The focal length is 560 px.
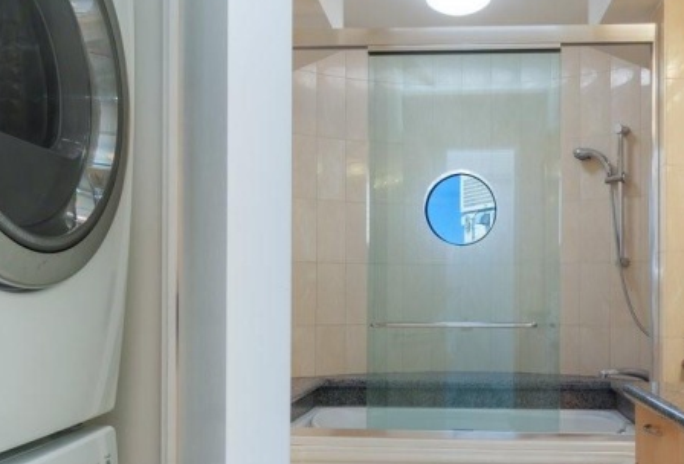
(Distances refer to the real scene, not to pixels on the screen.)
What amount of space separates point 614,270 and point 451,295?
920mm

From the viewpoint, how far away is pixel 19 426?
61cm

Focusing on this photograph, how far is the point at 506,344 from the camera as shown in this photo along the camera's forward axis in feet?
9.52

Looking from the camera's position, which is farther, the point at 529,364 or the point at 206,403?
the point at 529,364

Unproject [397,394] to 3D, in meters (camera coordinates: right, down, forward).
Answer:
(0.30, 0.86, 2.85)

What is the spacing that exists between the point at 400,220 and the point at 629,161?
1.30 m

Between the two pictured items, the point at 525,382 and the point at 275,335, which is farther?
the point at 525,382

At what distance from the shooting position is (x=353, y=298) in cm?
308

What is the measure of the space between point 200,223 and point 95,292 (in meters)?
0.16

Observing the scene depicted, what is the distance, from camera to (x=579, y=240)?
3.02m

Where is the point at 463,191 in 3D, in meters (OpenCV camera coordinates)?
(0.69, -0.22, 3.07)

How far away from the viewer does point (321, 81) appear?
324 cm

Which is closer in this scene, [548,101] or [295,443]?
[295,443]

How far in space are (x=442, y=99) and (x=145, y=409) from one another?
2.60 metres

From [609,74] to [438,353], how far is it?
1.84 metres

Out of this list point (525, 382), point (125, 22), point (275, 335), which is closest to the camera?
point (275, 335)

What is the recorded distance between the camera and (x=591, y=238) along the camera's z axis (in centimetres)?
300

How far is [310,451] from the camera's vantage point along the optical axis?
2264mm

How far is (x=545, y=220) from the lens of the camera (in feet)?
9.81

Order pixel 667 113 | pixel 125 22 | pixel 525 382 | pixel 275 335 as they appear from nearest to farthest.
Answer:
pixel 275 335 → pixel 125 22 → pixel 667 113 → pixel 525 382

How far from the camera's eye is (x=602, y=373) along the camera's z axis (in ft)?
9.24

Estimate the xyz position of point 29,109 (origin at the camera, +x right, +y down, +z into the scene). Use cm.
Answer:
(-32, -13, 68)

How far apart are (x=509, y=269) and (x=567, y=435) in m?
1.07
